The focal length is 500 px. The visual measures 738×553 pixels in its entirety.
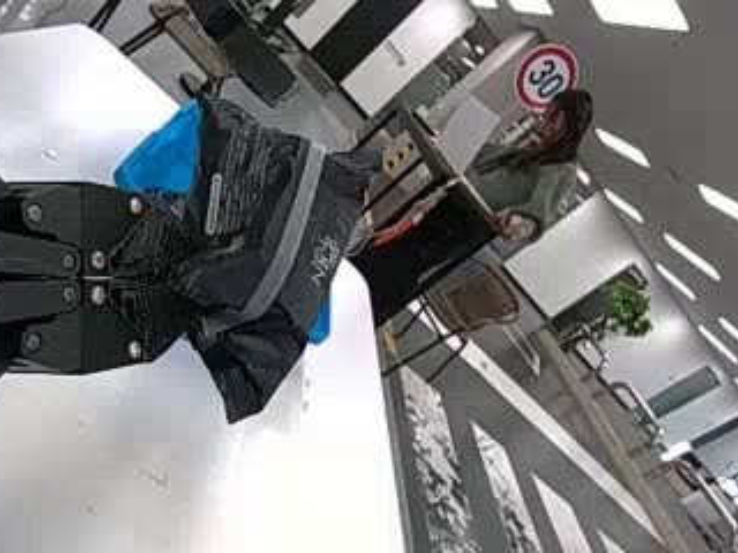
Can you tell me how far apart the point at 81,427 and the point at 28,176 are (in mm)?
233

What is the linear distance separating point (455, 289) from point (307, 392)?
7.608 ft

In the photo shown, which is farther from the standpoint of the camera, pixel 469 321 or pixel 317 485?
pixel 469 321

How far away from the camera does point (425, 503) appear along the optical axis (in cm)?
211.2

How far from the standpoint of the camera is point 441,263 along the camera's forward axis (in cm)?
216.0

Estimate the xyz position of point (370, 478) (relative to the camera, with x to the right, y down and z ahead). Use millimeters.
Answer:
(1, 209, 518)

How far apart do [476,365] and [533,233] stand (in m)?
2.378

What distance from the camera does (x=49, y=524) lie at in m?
0.263

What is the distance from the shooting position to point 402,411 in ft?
8.231

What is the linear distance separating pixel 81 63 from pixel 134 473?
20.43 inches

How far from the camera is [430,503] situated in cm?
214.6

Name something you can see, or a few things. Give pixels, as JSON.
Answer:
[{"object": "package", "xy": [284, 231]}]

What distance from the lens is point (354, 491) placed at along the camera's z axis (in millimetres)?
485

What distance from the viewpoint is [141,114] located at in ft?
2.110

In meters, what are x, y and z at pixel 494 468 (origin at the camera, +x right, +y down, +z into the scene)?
(0.739, 1.139, 2.978)

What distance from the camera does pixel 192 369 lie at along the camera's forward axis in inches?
16.62

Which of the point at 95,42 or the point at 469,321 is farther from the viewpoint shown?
the point at 469,321

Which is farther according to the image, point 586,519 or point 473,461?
point 586,519
